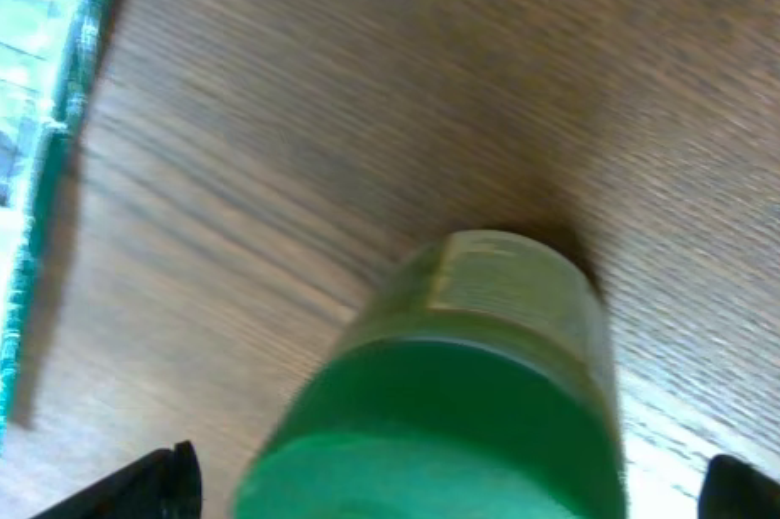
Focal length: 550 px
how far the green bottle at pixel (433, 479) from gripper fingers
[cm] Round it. 2
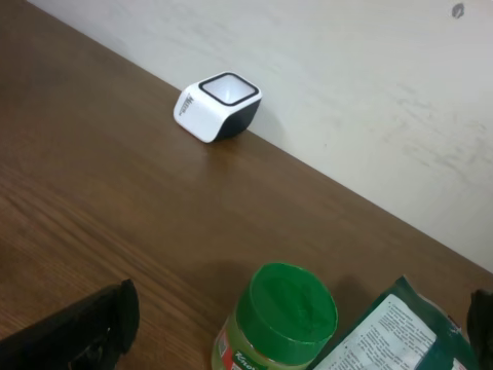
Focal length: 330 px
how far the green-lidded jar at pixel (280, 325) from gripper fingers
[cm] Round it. 12
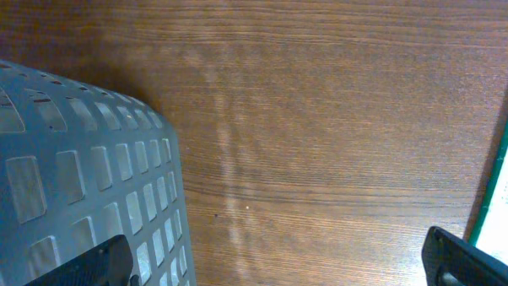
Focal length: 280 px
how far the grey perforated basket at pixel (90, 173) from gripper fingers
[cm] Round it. 12
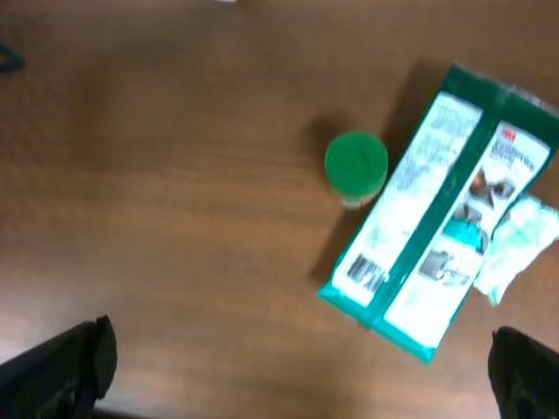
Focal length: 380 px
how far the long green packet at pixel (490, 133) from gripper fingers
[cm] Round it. 39
